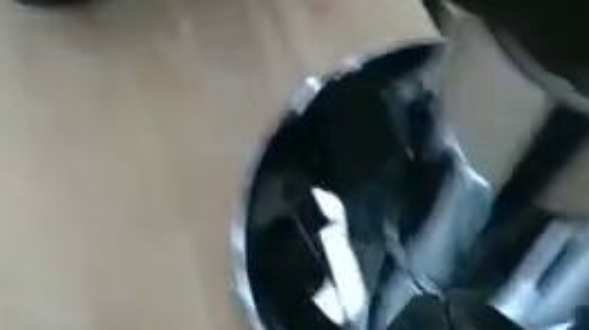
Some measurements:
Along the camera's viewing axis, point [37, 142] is 17.1 cm out.
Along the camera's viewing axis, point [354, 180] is 14.9 cm out.
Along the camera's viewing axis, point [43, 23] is 19.2 cm out.
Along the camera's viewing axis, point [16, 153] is 16.9 cm out.
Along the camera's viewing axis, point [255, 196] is 15.1 cm out.
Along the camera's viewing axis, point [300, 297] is 13.9 cm out.
